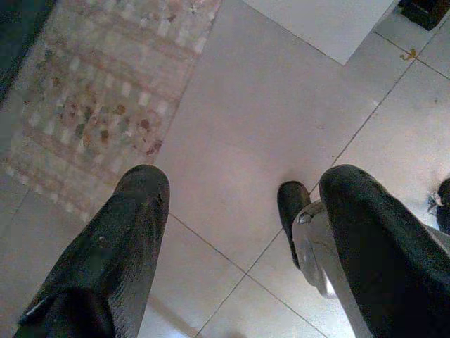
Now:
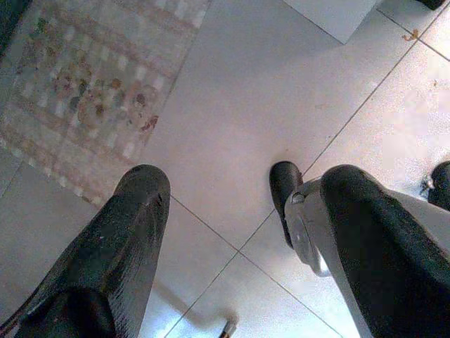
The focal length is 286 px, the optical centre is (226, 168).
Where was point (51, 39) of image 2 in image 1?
[57, 70]
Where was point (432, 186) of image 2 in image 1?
[440, 204]
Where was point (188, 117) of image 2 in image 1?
[192, 141]
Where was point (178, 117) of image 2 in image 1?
[182, 141]
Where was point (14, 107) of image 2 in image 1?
[21, 136]
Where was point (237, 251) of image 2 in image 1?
[244, 274]
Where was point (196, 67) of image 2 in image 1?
[199, 92]
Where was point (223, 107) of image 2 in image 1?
[226, 130]
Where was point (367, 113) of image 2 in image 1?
[370, 132]
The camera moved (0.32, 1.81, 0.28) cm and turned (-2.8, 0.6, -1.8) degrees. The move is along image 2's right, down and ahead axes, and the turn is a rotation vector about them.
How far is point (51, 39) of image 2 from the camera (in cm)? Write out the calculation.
In image 1: (57, 70)
Lens distortion: small
Without the rotation = (57, 70) rotated by (2.8, -0.6, 1.8) degrees = (53, 48)
Disparity in y = 48 − 39 = 9 px, too small to triangulate
Depth ≈ 67.2 cm
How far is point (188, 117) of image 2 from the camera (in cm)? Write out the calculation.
In image 1: (192, 141)
Lens distortion: small
Without the rotation = (192, 141) rotated by (2.8, -0.6, 1.8) degrees = (190, 126)
Disparity in y = 126 − 117 = 9 px, too small to triangulate
Depth ≈ 63.2 cm
